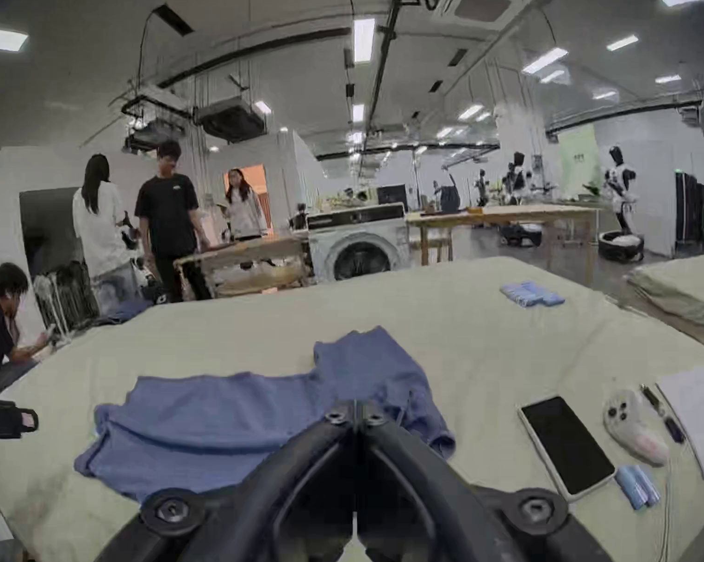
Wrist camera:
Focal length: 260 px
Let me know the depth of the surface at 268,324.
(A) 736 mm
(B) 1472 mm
A
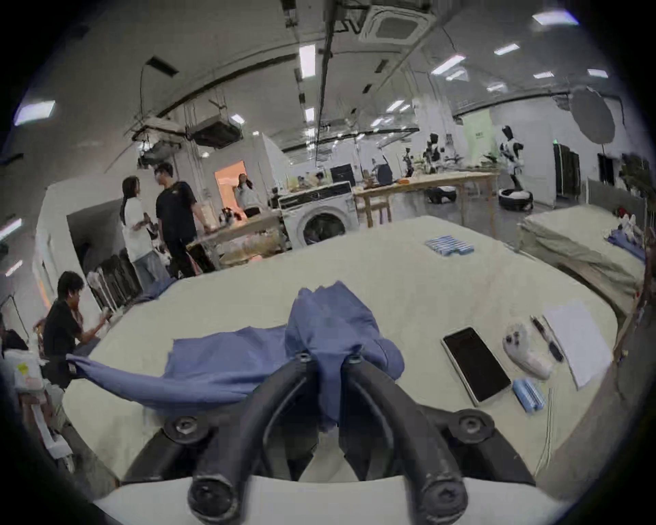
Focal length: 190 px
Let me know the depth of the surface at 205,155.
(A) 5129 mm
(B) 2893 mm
A
